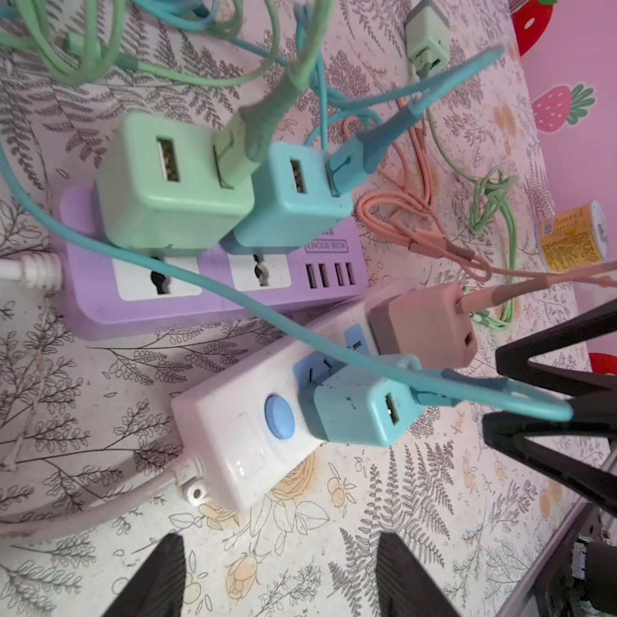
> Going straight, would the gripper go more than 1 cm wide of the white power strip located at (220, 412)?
Yep.
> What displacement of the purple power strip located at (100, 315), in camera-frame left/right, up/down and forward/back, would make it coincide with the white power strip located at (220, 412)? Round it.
4 cm to the right; 4 cm down; 2 cm forward.
